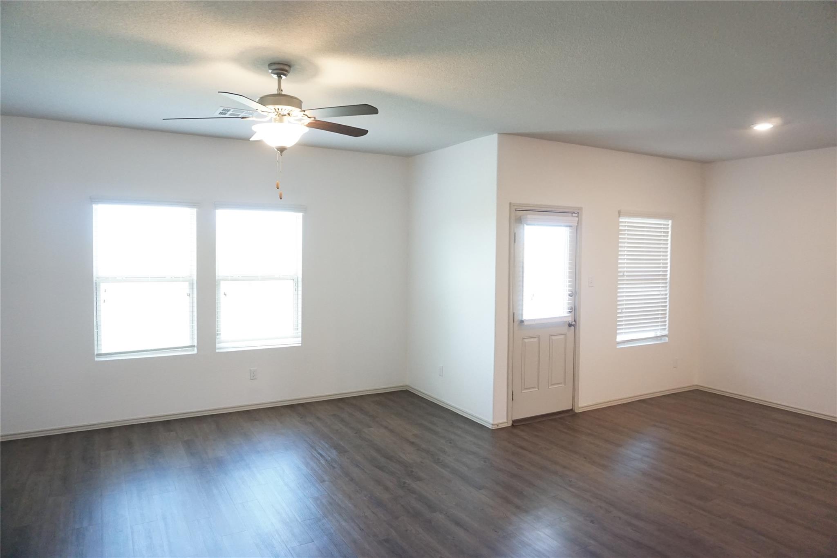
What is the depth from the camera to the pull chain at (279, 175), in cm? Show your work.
Opposite edges: (279, 150), (279, 199)
True size across the line of sight ≈ 29.2 cm
Apparent size = 199 − 150 = 49 px
Focal length ≈ 560 px
Depth = focal length × true size / apparent size = 560 × 29.2 / 49 = 333.7 cm
